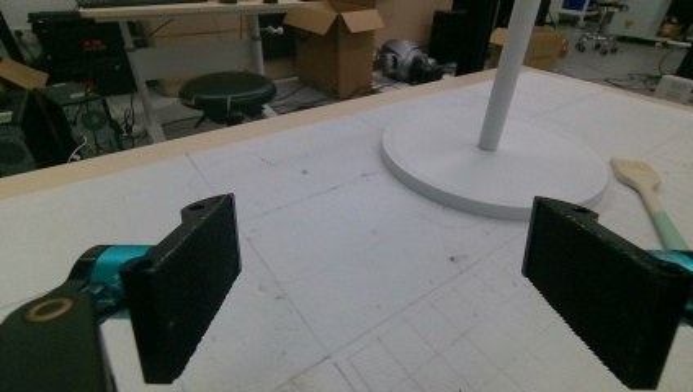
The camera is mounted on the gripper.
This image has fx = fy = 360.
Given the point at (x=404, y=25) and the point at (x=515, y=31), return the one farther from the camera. The point at (x=404, y=25).
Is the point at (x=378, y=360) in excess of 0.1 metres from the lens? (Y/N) Y.
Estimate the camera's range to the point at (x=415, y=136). 0.368 metres.
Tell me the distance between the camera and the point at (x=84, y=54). 2.139 metres.
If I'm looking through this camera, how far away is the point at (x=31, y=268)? 0.223 metres.
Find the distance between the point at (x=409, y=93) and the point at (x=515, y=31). 0.231 metres.
